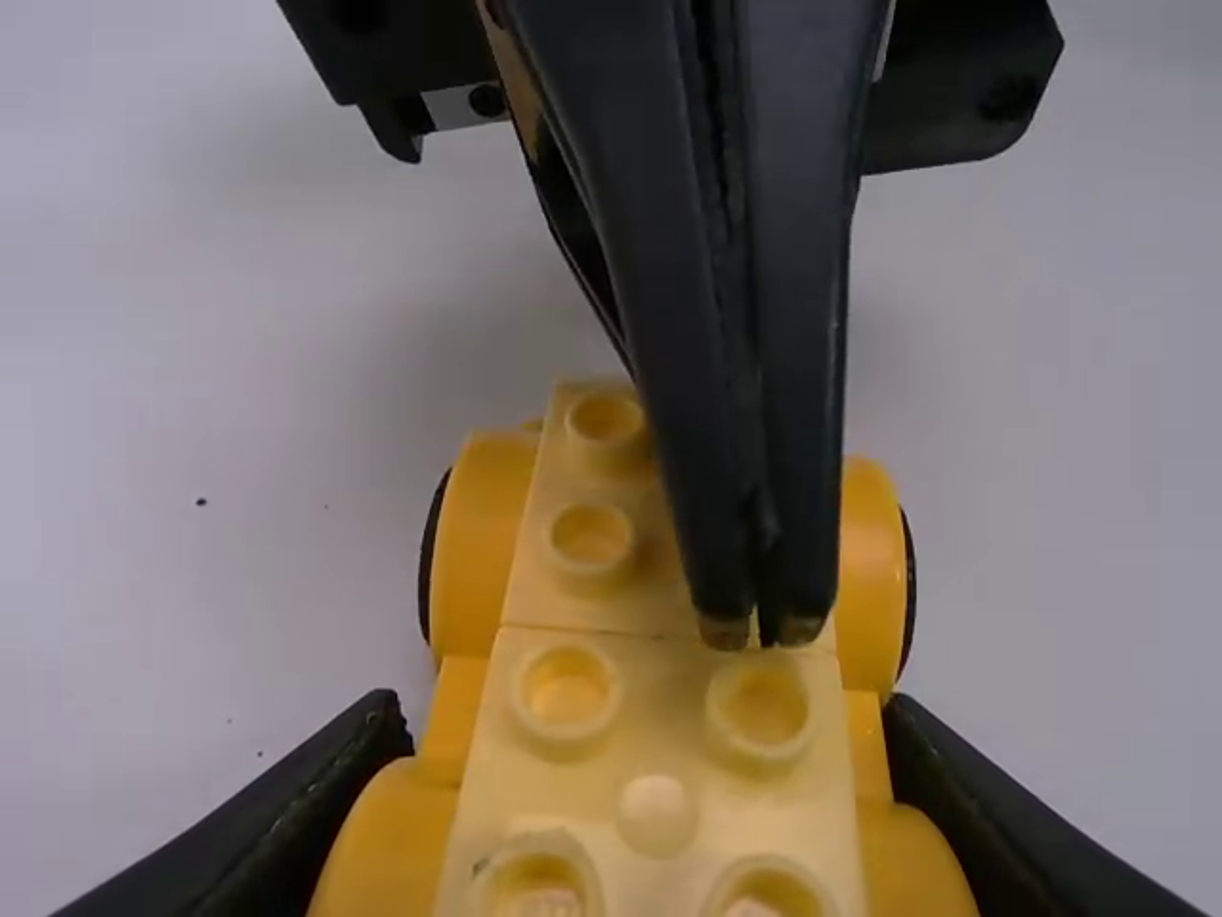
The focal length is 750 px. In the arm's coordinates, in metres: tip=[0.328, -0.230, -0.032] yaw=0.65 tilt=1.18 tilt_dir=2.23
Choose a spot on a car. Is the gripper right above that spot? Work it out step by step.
Car: pixel (653, 698)
Spot straight below the gripper: (631, 736)
Gap right in the picture ≈ 0.003 m
Gap up in the picture ≈ -0.009 m (measured in the arm's xy plane; from this camera angle, the point appears above the landing spot)
Picture right, in the arm's axes = (cos(yaw), sin(yaw)) = (cos(0.65), sin(0.65)) = (0.796, 0.605)
Picture up, in the arm's axes = (-sin(yaw), cos(yaw)) = (-0.605, 0.796)
Move = gap right * picture right + gap up * picture up = 0.003 * (0.796, 0.605) + (-0.009) * (-0.605, 0.796) = (0.008, -0.005) m
Goal = tip + move = (0.328, -0.230) + (0.008, -0.005) = (0.336, -0.235) m
Distance to move = sqrt(0.008^2 + (-0.005)^2) = 0.009 m
Lined up (within 0.02 m)? 0.009 < 0.02, so yes
